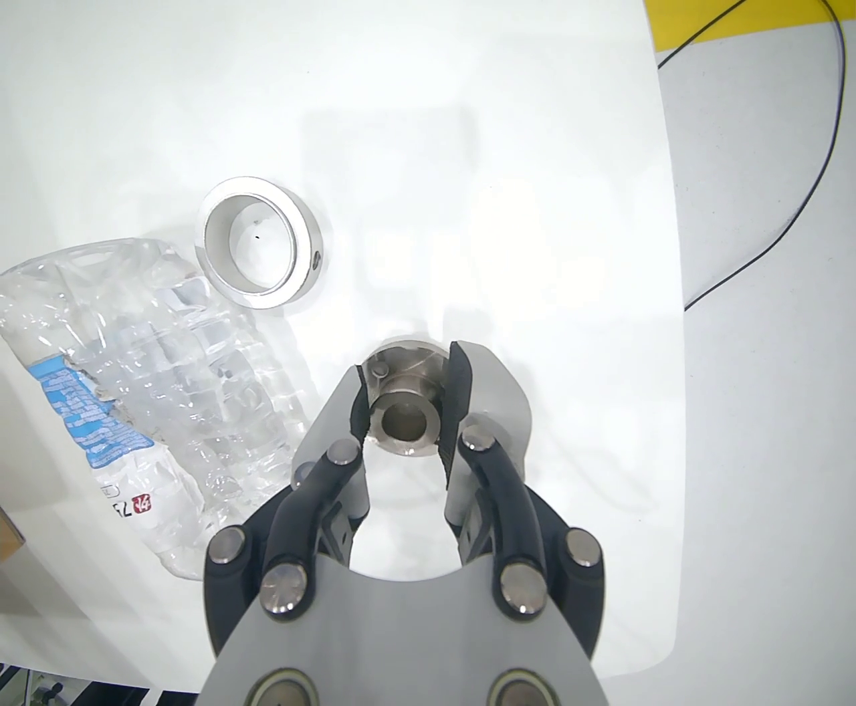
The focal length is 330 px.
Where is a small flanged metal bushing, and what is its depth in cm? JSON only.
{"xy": [406, 419], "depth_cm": 12.4}
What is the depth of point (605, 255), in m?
0.13
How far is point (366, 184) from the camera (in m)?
0.13
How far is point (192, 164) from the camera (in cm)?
12.9
